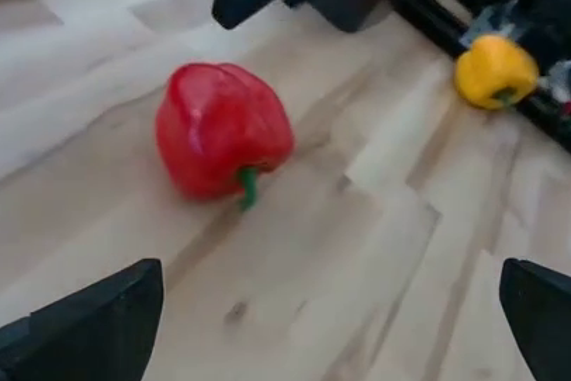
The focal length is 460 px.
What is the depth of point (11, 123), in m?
0.261
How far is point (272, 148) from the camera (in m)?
0.265
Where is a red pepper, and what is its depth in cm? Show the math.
Position in the image: (225, 139)
Edges: (157, 122), (293, 145)
Apparent span = √((293 - 157)² + (145 - 122)²) = 138 px
Real span ≈ 8.0 cm
Depth = focal length × real span / apparent span = 460 × 8.0 / 138 = 26.7 cm
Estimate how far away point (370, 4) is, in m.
0.466
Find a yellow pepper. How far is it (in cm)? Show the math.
Position in the image: (497, 73)
Edges: (468, 100), (521, 48)
Apparent span = √((521 - 468)² + (100 - 48)²) = 74 px
Real span ≈ 7.9 cm
Depth = focal length × real span / apparent span = 460 × 7.9 / 74 = 49.1 cm
